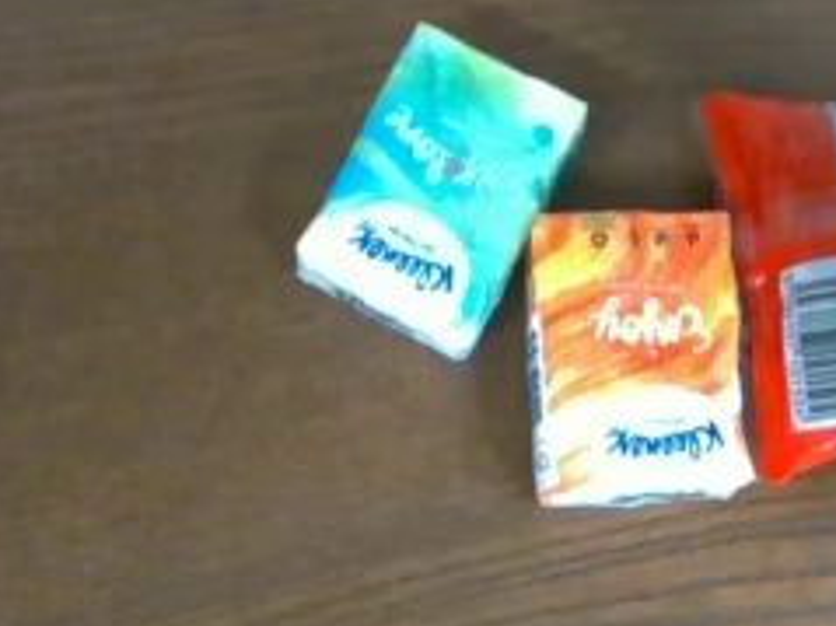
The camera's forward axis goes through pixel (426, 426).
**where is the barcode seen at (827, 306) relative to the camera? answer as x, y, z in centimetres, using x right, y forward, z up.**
(10.5, 29.3, 3.1)

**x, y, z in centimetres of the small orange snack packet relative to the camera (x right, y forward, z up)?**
(5.5, 29.5, 3.6)

